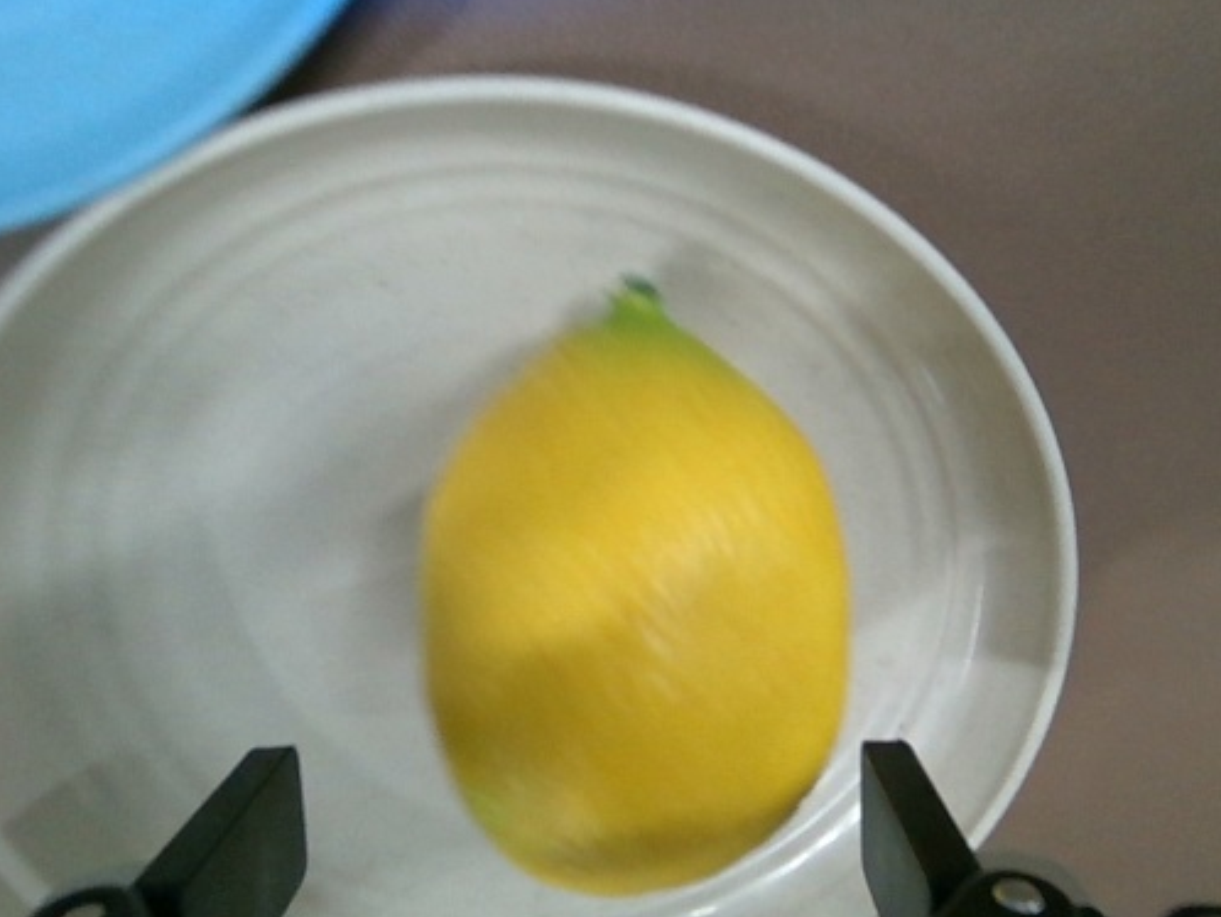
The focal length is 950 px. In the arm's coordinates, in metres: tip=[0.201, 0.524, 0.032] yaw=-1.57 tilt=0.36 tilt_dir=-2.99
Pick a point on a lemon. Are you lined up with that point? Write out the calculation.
Lemon: pixel (638, 584)
Spot straight below the gripper: (586, 756)
Error right in the picture ~ 0.009 m
Error up in the picture ~ 0.042 m
Picture right, in the arm's axes = (cos(yaw), sin(yaw)) = (cos(-1.57), sin(-1.57)) = (0.001, -1.000)
Picture up, in the arm's axes = (-sin(yaw), cos(yaw)) = (1.000, 0.001)
Move = error right * picture right + error up * picture up = 0.009 * (0.001, -1.000) + 0.042 * (1.000, 0.001) = (0.042, -0.009) m
New position = tip + move = (0.201, 0.524) + (0.042, -0.009) = (0.243, 0.515) m
Length of the move = sqrt(0.042**2 + (-0.009)**2) = 0.043 m
Lined up (within 0.02 m)? 0.043 >= 0.02, so no
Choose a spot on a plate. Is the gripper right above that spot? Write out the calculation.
Plate: pixel (182, 442)
Spot straight below the gripper: (586, 756)
Error right in the picture ~ -0.074 m
Error up in the picture ~ 0.042 m
Picture right, in the arm's axes = (cos(yaw), sin(yaw)) = (cos(-1.57), sin(-1.57)) = (0.001, -1.000)
Picture up, in the arm's axes = (-sin(yaw), cos(yaw)) = (1.000, 0.001)
Move = error right * picture right + error up * picture up = -0.074 * (0.001, -1.000) + 0.042 * (1.000, 0.001) = (0.042, 0.074) m
New position = tip + move = (0.201, 0.524) + (0.042, 0.074) = (0.243, 0.598) m
Length of the move = sqrt(0.042**2 + 0.074**2) = 0.085 m
Lined up (within 0.02 m)? 0.085 >= 0.02, so no
